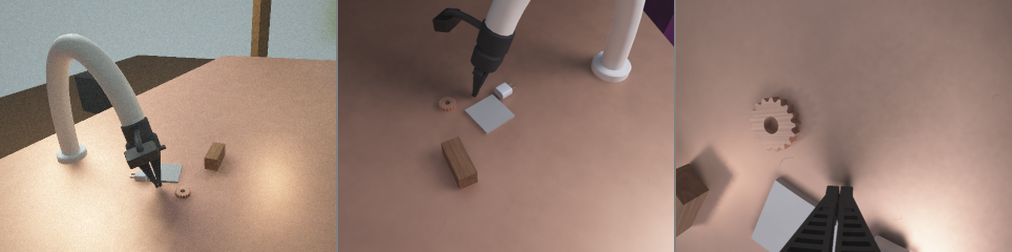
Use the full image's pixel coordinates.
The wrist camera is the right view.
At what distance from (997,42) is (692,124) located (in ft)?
0.807

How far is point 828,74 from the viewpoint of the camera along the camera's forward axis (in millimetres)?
137

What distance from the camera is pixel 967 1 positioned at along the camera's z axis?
107mm

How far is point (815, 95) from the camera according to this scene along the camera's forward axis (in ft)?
0.463

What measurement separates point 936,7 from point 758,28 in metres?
0.120

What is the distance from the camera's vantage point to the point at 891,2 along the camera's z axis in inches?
4.70

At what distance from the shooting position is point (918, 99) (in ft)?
0.414

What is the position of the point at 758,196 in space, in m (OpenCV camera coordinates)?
(-0.069, 0.057, 0.168)

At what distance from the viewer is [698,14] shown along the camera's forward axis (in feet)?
0.509

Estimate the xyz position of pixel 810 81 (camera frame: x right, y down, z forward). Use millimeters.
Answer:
(-21, -28, 140)

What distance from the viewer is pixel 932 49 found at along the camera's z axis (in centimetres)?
11.9

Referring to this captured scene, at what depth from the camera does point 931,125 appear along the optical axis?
0.127 meters

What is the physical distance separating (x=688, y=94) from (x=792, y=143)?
11.6cm

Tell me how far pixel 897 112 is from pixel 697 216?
233 mm
